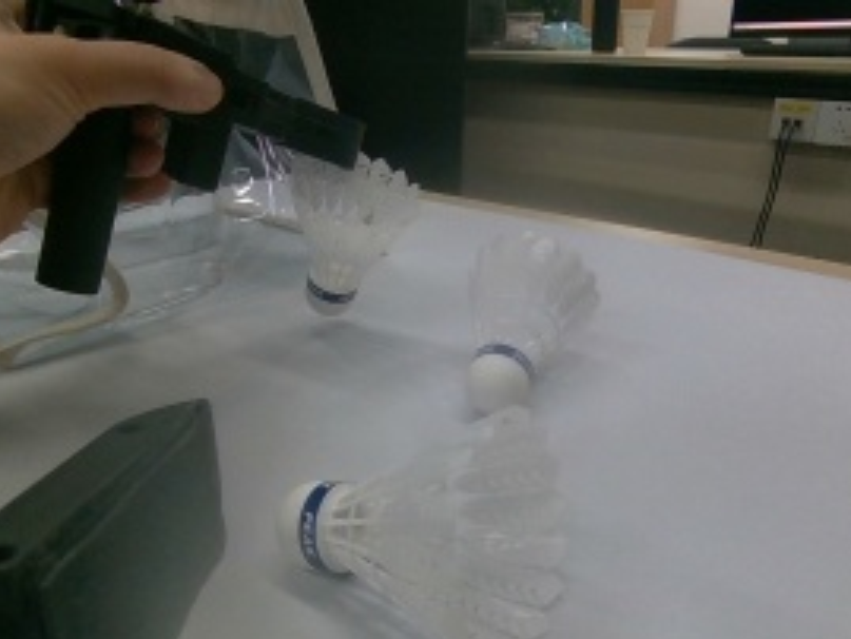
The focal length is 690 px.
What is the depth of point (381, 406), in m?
0.29
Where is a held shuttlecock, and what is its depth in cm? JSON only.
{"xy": [352, 213], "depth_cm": 33.0}
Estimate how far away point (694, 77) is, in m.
1.43
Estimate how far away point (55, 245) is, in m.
0.27
